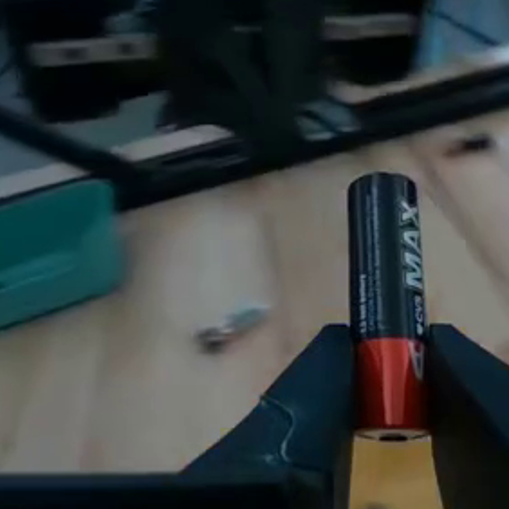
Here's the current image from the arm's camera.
Q: Someone mistakenly called the smaller of these two the bigger one. Which did they call bigger, the battery seen at (387, 275) or the teal tray seen at (22, 259)?
A: the battery
Q: If both were equally far from the lens, would the battery seen at (387, 275) block more of the view behind it than the teal tray seen at (22, 259)?
A: no
